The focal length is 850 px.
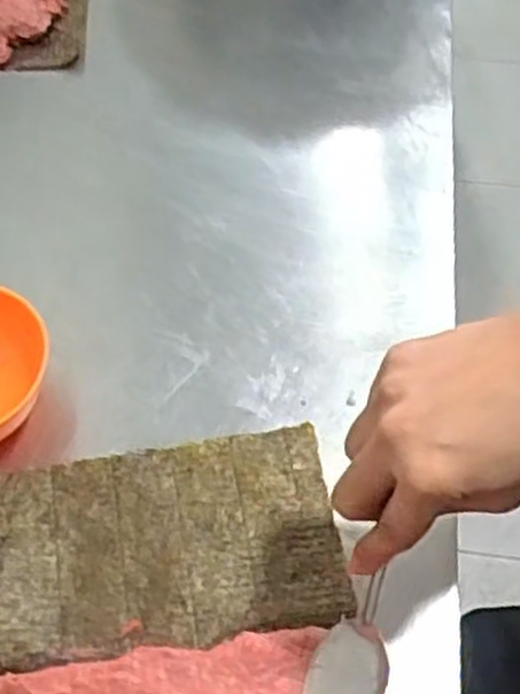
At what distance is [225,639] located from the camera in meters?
0.409

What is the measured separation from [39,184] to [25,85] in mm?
109

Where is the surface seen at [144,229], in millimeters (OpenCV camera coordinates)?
(-78, -79, 570)

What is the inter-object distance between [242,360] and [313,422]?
59 mm

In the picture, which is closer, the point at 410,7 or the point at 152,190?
the point at 152,190

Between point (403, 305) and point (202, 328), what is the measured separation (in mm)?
126

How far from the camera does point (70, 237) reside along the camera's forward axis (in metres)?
0.561

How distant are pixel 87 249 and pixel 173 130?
0.125 metres

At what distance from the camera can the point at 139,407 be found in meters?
0.486

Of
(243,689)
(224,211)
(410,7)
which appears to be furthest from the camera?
(410,7)

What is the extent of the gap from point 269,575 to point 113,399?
5.38 inches

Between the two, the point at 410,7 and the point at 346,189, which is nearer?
the point at 346,189

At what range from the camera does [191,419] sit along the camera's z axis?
0.482 metres

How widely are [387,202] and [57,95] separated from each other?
26.1 cm

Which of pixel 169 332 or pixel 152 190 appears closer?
pixel 169 332

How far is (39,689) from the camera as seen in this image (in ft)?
1.251

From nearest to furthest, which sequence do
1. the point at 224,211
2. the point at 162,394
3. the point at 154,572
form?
the point at 154,572
the point at 162,394
the point at 224,211

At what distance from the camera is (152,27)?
70.5 cm

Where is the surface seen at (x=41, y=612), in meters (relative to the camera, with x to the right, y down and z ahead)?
(-0.108, 0.132, 0.414)

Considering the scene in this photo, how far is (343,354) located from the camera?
0.515 metres

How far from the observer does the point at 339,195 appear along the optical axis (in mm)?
588

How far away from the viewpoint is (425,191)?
0.592 metres

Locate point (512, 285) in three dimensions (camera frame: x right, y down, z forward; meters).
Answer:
(0.528, -0.128, 1.803)
